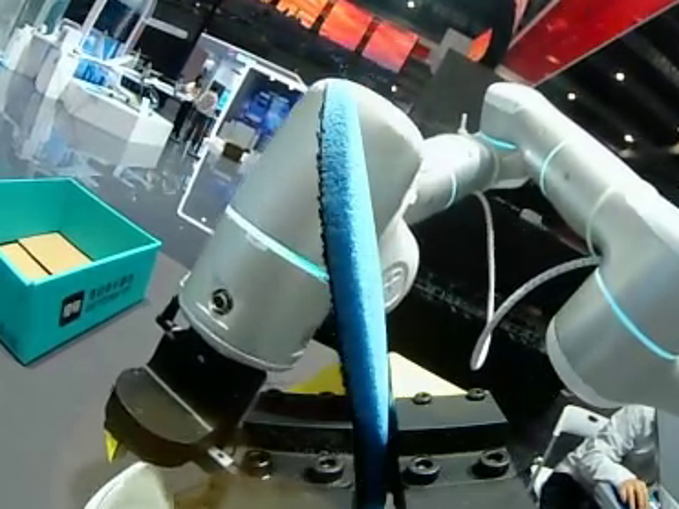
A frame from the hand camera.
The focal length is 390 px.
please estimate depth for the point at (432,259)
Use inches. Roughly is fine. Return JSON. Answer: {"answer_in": 95}
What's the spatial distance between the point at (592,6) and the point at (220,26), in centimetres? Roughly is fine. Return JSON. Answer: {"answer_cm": 593}
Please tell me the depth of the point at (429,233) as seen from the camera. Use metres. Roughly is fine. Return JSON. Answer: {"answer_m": 2.37}
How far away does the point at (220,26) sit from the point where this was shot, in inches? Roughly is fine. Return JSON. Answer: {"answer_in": 230}
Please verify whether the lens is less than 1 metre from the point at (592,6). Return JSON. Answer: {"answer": false}
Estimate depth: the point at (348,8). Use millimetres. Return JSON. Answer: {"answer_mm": 5880}
